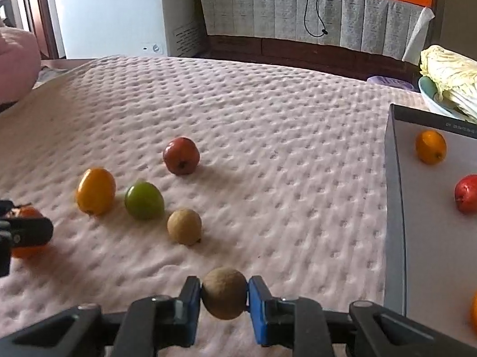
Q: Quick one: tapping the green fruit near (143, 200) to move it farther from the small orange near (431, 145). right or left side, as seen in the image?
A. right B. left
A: A.
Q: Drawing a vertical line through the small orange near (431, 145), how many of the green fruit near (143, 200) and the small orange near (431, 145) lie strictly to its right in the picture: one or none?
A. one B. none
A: B.
